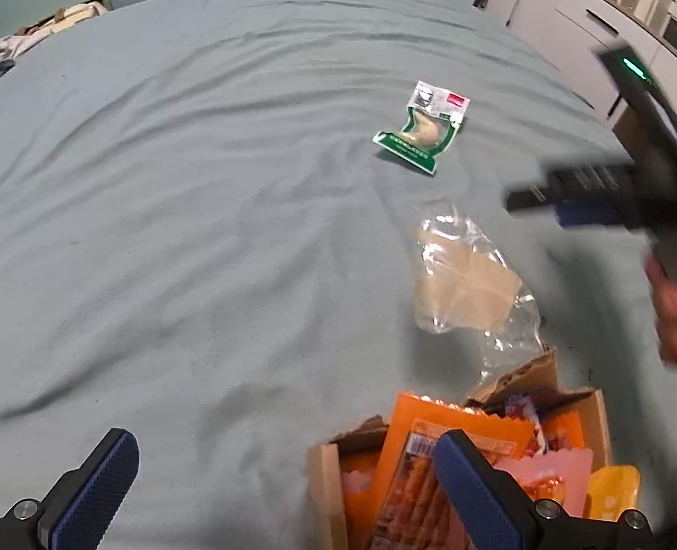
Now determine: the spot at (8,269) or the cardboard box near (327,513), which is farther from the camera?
I'd go with the spot at (8,269).
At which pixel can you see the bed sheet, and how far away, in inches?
(152,255), 9 inches
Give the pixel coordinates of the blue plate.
I don't see the blue plate anywhere in the frame.
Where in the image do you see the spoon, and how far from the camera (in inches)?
This photo doesn't show any spoon.
